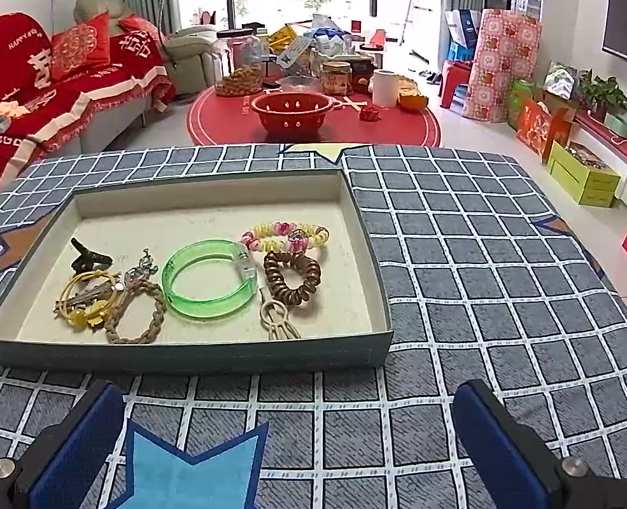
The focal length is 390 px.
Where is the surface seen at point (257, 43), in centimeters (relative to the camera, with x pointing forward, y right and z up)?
(126.7, -19.1, 76.9)

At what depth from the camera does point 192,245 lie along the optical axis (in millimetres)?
307

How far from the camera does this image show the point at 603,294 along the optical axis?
0.286 m

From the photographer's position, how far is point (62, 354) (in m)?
0.209

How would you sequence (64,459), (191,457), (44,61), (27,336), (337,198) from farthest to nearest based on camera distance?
(44,61)
(337,198)
(27,336)
(191,457)
(64,459)

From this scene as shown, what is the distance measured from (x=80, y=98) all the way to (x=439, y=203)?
1538mm

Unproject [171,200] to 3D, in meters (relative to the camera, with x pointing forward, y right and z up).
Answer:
(0.377, -0.143, 0.056)

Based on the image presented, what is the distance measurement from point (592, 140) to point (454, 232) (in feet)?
6.288

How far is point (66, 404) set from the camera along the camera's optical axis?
205 mm

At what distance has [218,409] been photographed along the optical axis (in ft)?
0.699

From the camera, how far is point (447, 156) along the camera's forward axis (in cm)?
49.5

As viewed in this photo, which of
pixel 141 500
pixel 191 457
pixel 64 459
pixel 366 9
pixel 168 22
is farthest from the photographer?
pixel 366 9

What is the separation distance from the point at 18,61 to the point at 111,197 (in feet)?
6.397

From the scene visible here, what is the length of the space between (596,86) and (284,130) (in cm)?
203.0

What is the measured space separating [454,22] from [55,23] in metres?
3.010

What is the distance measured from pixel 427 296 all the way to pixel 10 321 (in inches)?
13.03

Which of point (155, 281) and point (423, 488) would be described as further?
point (155, 281)

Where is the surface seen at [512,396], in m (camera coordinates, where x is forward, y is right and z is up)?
(0.219, 0.131, -0.090)

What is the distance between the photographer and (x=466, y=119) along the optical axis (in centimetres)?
232.1

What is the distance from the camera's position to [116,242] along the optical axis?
338 millimetres

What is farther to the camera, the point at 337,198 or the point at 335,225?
the point at 337,198

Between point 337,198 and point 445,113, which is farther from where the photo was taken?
point 445,113

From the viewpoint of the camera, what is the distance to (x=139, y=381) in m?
0.226
